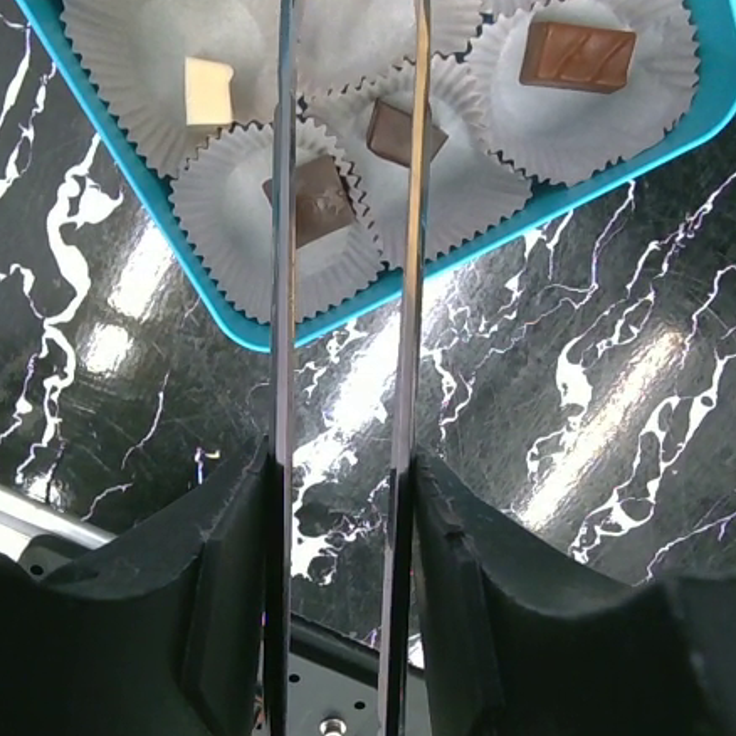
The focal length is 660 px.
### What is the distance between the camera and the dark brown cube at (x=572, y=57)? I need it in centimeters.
Around 22.8 cm.

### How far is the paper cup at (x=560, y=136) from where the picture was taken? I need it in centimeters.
Around 24.4 cm.

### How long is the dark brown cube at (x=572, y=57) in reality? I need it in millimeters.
Around 36 mm.

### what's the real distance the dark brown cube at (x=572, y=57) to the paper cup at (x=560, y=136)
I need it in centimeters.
Around 2.7 cm.

